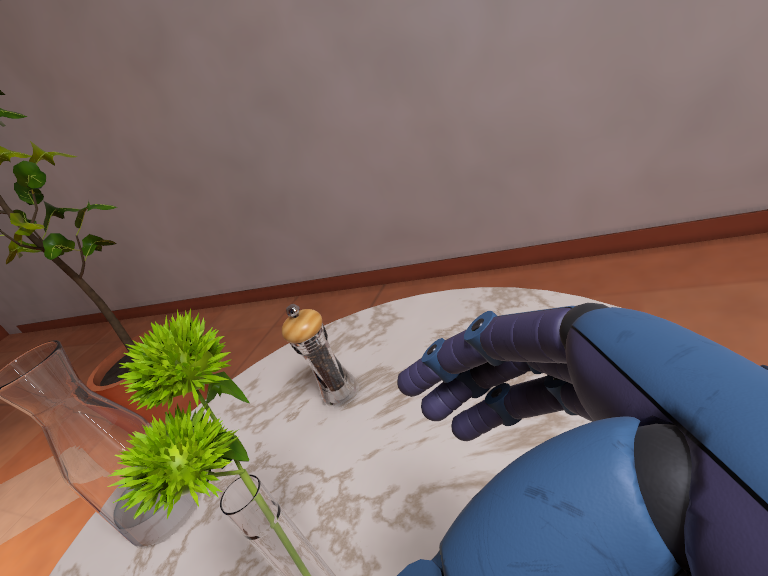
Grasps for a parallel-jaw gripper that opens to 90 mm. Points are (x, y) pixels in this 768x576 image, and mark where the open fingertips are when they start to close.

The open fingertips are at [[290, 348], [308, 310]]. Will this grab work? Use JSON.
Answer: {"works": true}

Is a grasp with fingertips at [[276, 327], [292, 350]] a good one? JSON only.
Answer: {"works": false, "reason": "slips"}

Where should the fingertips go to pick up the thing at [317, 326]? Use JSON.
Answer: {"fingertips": [[275, 334], [329, 322]]}

